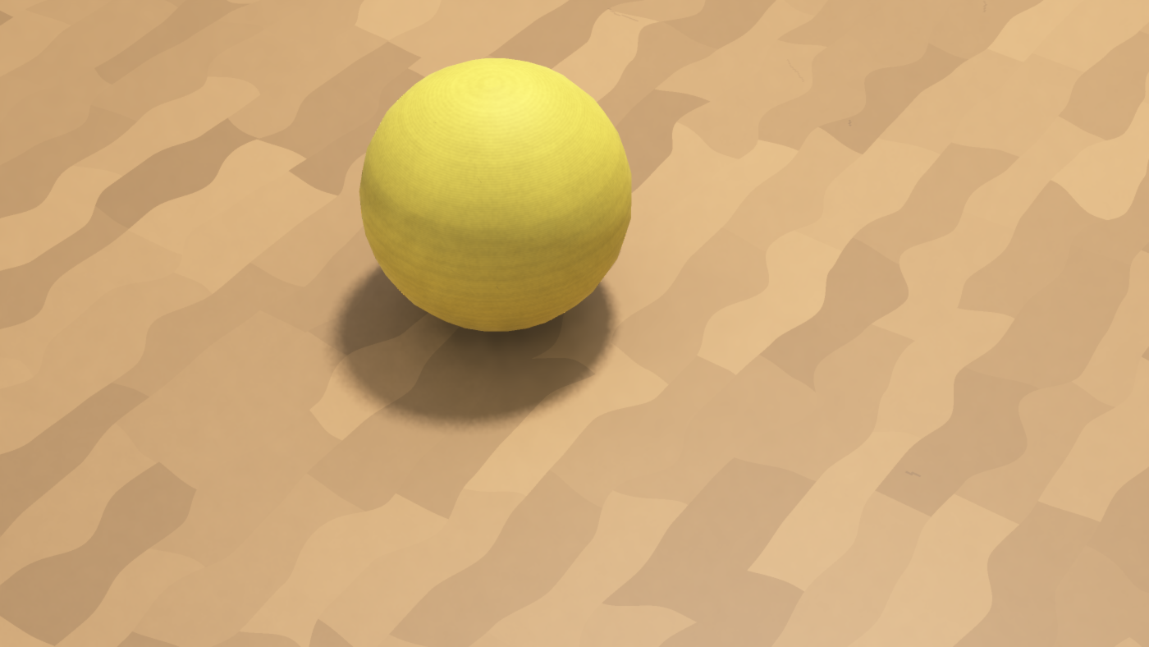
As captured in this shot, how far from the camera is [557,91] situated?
43.7cm

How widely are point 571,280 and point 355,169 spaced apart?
0.089m

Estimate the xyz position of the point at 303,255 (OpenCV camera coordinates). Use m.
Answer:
(-0.060, -0.015, 0.483)

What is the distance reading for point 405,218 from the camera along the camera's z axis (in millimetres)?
431

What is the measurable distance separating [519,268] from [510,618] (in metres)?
0.071

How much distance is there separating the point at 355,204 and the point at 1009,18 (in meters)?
0.176

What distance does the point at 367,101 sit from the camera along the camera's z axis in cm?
52.6

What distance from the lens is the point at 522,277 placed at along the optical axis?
0.431m

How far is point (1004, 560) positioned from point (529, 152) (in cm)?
12.1

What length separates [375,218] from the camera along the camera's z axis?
1.439ft

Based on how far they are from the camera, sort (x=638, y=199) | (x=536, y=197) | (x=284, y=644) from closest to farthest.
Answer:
(x=284, y=644), (x=536, y=197), (x=638, y=199)

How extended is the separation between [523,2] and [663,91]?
53mm

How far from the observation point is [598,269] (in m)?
0.443

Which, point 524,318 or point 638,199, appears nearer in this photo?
point 524,318

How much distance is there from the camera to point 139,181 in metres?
0.504

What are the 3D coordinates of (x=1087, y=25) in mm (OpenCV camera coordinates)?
(129, -75, 547)

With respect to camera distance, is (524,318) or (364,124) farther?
(364,124)

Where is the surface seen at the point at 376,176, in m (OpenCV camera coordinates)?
(-0.040, -0.030, 0.438)

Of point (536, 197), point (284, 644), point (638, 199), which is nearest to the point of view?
point (284, 644)

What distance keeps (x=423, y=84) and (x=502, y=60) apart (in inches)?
0.67

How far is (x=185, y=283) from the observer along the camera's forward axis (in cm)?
47.6

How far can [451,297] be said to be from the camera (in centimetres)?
43.6

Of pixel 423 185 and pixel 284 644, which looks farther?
pixel 423 185
